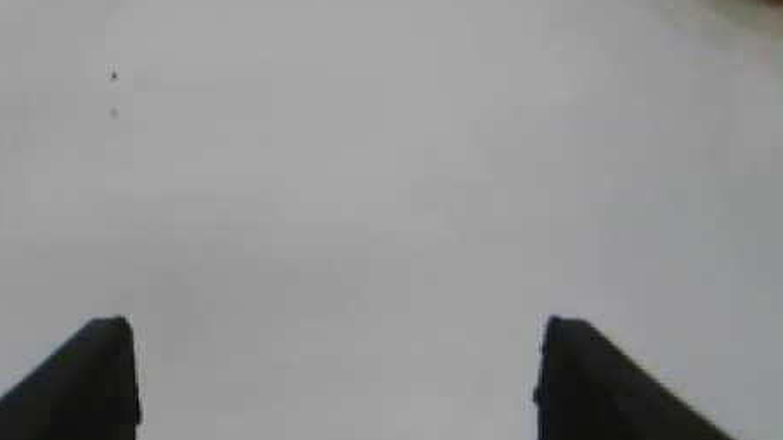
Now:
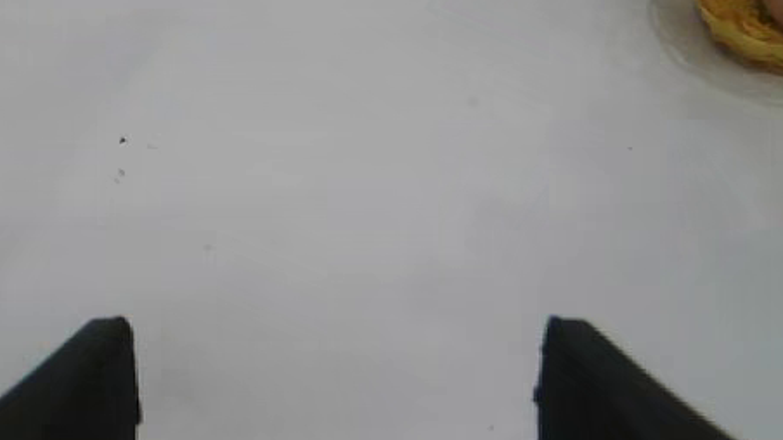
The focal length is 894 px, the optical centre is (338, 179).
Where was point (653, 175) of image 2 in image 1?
[665, 121]
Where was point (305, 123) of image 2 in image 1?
[301, 59]
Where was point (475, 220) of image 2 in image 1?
[477, 168]
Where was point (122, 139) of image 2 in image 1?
[108, 74]
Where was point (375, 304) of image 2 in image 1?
[371, 256]
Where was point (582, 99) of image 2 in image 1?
[594, 35]
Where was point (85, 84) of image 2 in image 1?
[68, 11]
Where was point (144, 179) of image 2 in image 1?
[132, 119]
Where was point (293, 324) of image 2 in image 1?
[287, 277]
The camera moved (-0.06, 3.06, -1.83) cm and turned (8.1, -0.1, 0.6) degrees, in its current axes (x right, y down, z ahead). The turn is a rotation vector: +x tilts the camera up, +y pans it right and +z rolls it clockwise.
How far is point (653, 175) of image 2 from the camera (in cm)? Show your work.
Same point in image 1: (665, 121)
Lens distortion: small
With the camera's turn undone = (665, 121) rotated by (-8.1, 0.1, -0.6) degrees = (667, 244)
Disparity in y = 244 - 175 = 69 px
Pixels from centre = 244 - 179 = 65 px
Depth = (focal length * move down - pixels from centre * move ahead) / disparity = (894 * 3.06 - 65 * (-1.83)) / 69 = (2735.64 - (-118.95)) / 69 = 2854.59 / 69 = 41.4 cm
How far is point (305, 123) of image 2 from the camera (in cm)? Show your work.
Same point in image 1: (301, 59)
Lens distortion: small
With the camera's turn undone = (301, 59) rotated by (-8.1, 0.1, -0.6) degrees = (302, 186)
Disparity in y = 186 - 123 = 63 px
Pixels from centre = 186 - 179 = 7 px
Depth = (focal length * move down - pixels from centre * move ahead) / disparity = (894 * 3.06 - 7 * (-1.83)) / 63 = (2735.64 - (-12.81)) / 63 = 2748.45 / 63 = 43.6 cm
